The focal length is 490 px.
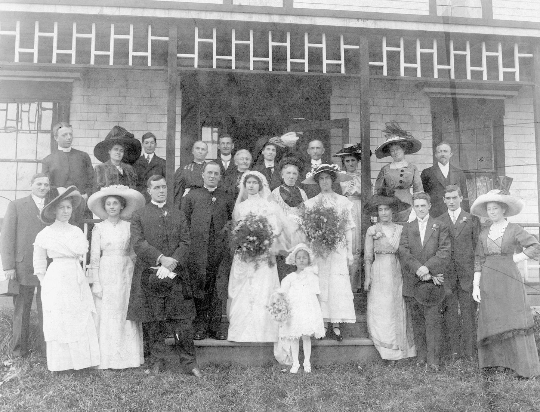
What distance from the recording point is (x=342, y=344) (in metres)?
5.34

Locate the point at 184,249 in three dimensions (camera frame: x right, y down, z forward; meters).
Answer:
(-0.87, 0.44, 5.07)

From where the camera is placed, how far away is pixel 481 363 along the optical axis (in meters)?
5.09

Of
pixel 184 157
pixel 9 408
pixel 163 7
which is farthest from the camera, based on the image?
pixel 184 157

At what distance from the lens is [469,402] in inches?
175

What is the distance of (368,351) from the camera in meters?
5.41

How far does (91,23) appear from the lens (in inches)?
246

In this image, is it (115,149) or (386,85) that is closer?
(115,149)

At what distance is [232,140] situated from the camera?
8.59 meters

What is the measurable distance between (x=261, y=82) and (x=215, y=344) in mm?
5101

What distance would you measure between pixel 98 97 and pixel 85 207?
9.39ft

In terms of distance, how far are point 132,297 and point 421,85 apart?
642 centimetres

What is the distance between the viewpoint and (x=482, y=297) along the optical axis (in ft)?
16.8

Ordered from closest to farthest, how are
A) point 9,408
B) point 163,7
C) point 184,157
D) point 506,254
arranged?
point 9,408 < point 506,254 < point 163,7 < point 184,157

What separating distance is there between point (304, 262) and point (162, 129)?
14.4 feet

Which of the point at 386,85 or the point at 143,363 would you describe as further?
the point at 386,85

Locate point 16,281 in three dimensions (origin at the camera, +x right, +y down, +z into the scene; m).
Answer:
(-2.61, 0.78, 5.08)

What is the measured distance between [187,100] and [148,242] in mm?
4188

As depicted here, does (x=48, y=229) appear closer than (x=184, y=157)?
Yes

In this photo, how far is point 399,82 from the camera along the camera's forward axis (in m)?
8.92

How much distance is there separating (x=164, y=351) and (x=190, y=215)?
1505mm

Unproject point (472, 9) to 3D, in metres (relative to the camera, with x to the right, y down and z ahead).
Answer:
(2.86, -2.78, 6.96)

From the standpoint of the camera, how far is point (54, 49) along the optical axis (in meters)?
6.08
